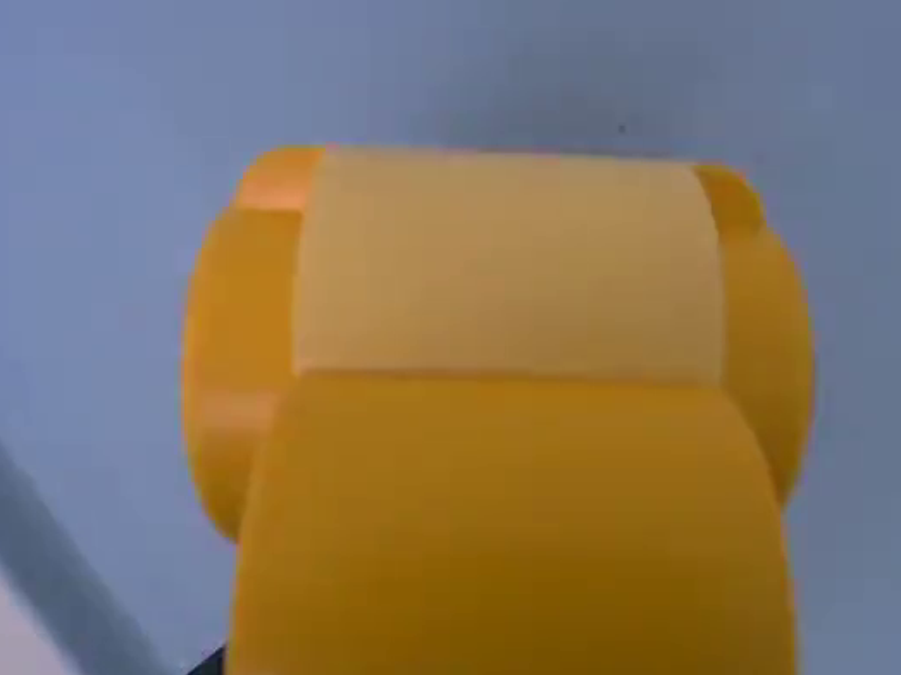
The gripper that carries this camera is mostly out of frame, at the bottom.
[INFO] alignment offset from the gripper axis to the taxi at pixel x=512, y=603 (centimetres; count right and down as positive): 0.2, -3.5
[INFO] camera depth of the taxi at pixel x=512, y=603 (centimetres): 5.5
